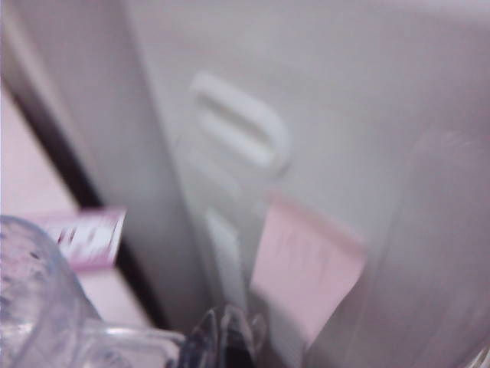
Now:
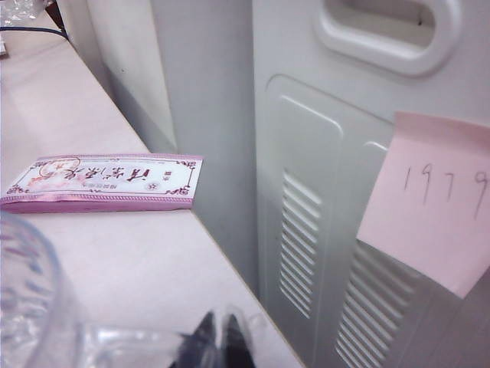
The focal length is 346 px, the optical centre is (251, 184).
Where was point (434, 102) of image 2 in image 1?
[287, 192]
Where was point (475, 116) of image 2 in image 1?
[312, 209]
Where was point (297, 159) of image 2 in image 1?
[212, 204]
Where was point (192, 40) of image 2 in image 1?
[104, 105]
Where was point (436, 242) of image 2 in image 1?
[296, 300]
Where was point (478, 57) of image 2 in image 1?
[304, 172]
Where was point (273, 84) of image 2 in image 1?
[182, 143]
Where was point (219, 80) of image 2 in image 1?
[137, 133]
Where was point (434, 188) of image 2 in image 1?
[294, 256]
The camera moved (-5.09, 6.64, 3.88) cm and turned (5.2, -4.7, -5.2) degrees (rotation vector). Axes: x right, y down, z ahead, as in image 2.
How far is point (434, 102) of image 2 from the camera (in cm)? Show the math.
Match in image 1: (287, 192)
Lens distortion: small
Without the rotation = (287, 192) rotated by (-5.2, 4.7, 5.2) degrees = (314, 228)
Disparity in y = 228 − 102 = 126 px
Pixels from centre = 228 − 184 = 44 px
Depth = (focal length × move down − pixels from centre × move ahead) / disparity = (346 × 6.64 − 44 × 3.88) / 126 = (2297.44 − 170.72) / 126 = 2126.72 / 126 = 16.9 cm
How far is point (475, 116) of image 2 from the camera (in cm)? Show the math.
Match in image 1: (312, 209)
Lens distortion: small
Without the rotation = (312, 209) rotated by (-5.2, 4.7, 5.2) degrees = (339, 249)
Disparity in x = 339 − 475 = -136 px
Pixels from centre = 339 − 251 = 88 px
Depth = (focal length × move right − pixels from centre × move ahead) / disparity = (346 × (-5.09) − 88 × 3.88) / (-136) = (-1761.14 − 341.44) / (-136) = -2102.58 / (-136) = 15.5 cm
